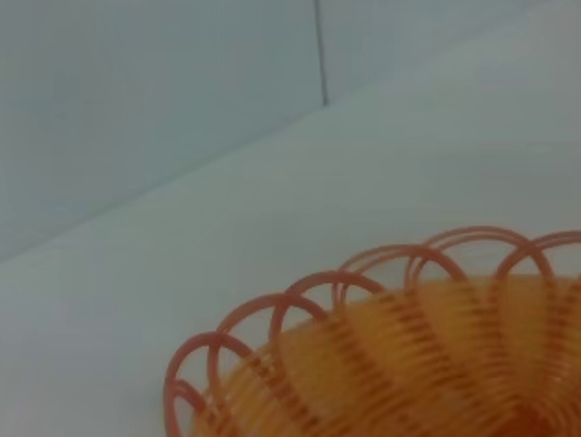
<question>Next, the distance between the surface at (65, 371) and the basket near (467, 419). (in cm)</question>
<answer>15.8cm.</answer>
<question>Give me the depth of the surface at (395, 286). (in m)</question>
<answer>0.465m.</answer>
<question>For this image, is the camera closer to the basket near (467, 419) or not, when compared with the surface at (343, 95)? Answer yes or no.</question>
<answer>Yes.</answer>
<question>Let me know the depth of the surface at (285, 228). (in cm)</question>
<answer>53.8cm.</answer>
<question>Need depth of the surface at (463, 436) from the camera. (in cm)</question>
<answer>34.5cm.</answer>
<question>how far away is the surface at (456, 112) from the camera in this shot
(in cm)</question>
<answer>67.7cm.</answer>
